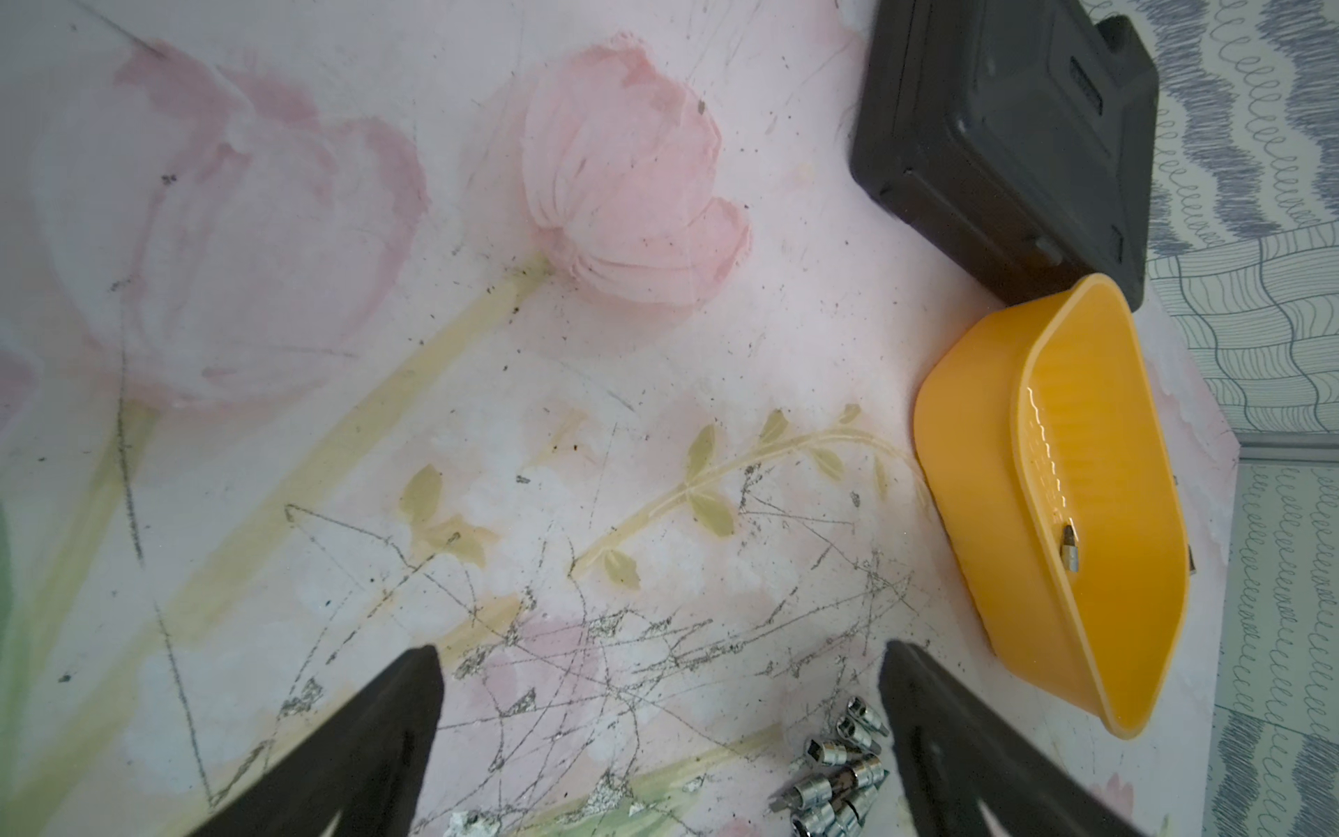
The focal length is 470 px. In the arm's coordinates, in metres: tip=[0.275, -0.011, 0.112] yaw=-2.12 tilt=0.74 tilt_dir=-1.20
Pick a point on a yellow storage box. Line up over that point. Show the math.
Yellow storage box: at (971, 471)
Going straight down, the gripper lands at: (539, 575)
Error right in the image ≈ 0.222 m
Error up in the image ≈ 0.032 m
Image right, in the arm's axes = (cos(yaw), sin(yaw)) = (cos(-2.12), sin(-2.12)) = (-0.522, -0.853)
Image up, in the arm's axes = (-sin(yaw), cos(yaw)) = (0.853, -0.522)
Move = error right × image right + error up × image up = 0.222 × (-0.522, -0.853) + 0.032 × (0.853, -0.522) = (-0.089, -0.206) m
Goal = tip + move = (0.275, -0.011) + (-0.089, -0.206) = (0.186, -0.217) m
Distance to move = √((-0.089)² + (-0.206)²) = 0.224 m
Lined up to begin with (within 0.02 m)? 0.224 ≥ 0.02, so no
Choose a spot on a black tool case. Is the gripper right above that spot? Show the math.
Black tool case: at (1001, 144)
Going straight down, the gripper lands at: (539, 575)
Error right in the image ≈ 0.203 m
Error up in the image ≈ 0.182 m
Image right, in the arm's axes = (cos(yaw), sin(yaw)) = (cos(-2.12), sin(-2.12)) = (-0.522, -0.853)
Image up, in the arm's axes = (-sin(yaw), cos(yaw)) = (0.853, -0.522)
Move = error right × image right + error up × image up = 0.203 × (-0.522, -0.853) + 0.182 × (0.853, -0.522) = (0.049, -0.268) m
Goal = tip + move = (0.275, -0.011) + (0.049, -0.268) = (0.324, -0.279) m
Distance to move = √(0.049² + (-0.268)²) = 0.272 m
Lined up (within 0.02 m)? 0.272 ≥ 0.02, so no
